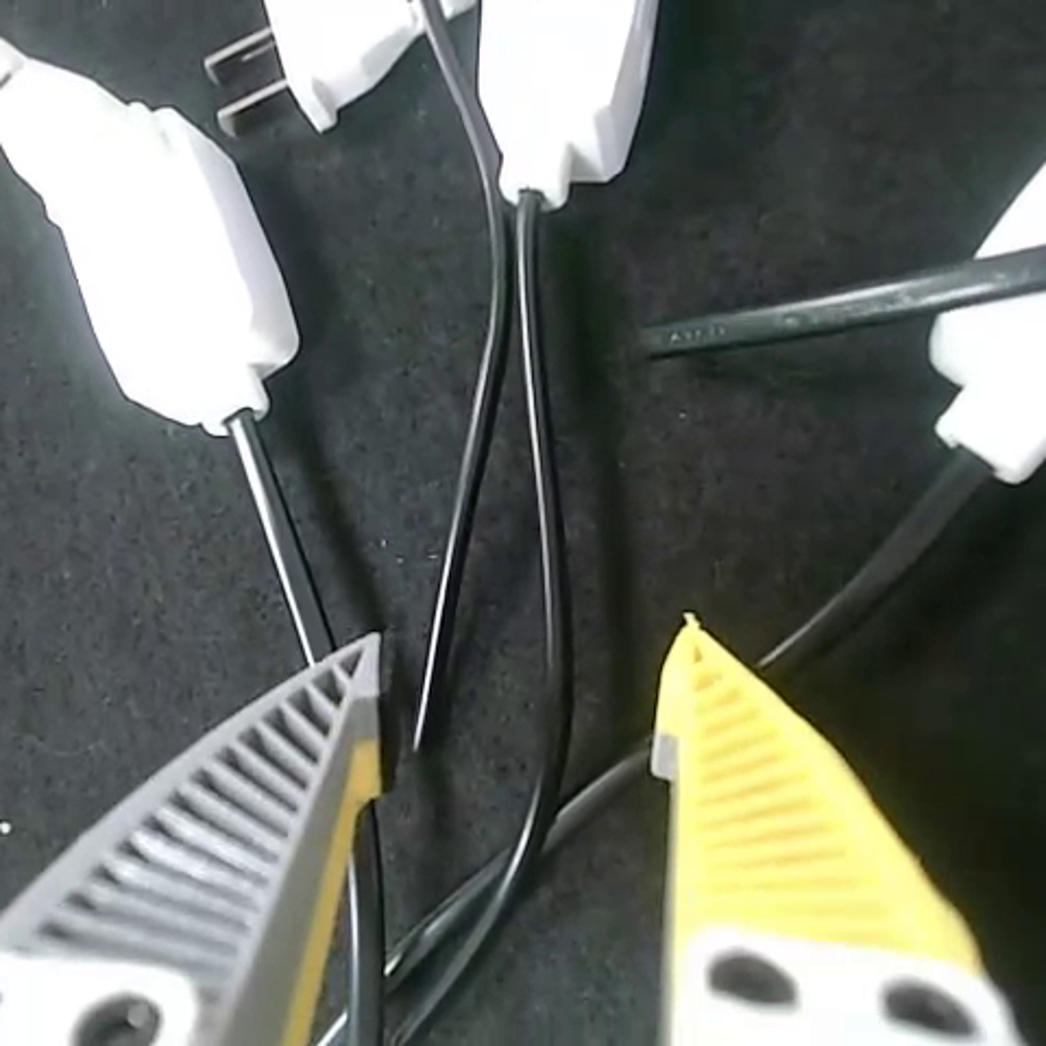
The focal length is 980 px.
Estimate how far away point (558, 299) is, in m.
0.157
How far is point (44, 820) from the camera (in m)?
0.187
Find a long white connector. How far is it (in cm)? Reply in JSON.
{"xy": [188, 306], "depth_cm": 16.6}
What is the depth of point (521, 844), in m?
0.145
